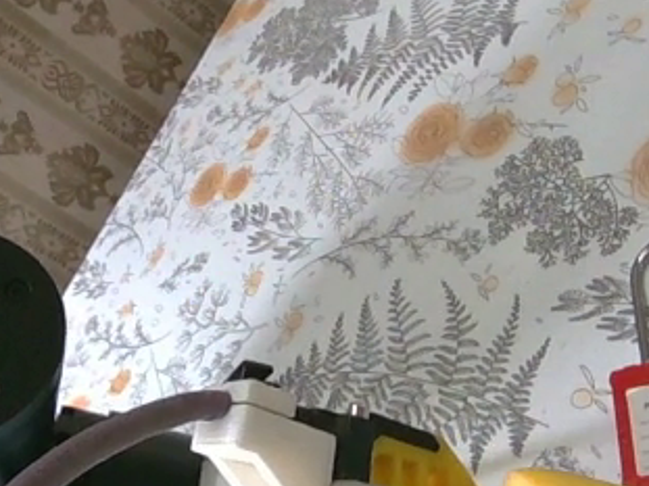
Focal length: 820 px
What depth does the camera see the spot at pixel (x=387, y=182) at (mm)?
=> Its depth is about 471 millimetres.
What depth does the camera see the spot at pixel (x=458, y=288) at (mm)?
=> Its depth is about 394 millimetres.
What depth does the camera see the spot at pixel (x=163, y=386) at (mm)?
=> Its depth is about 523 millimetres.
What depth does the camera see the spot at pixel (x=278, y=65) at (mm)?
=> Its depth is about 643 millimetres.
What depth does the camera see the spot at pixel (x=5, y=195) at (mm)?
=> Its depth is about 749 millimetres.
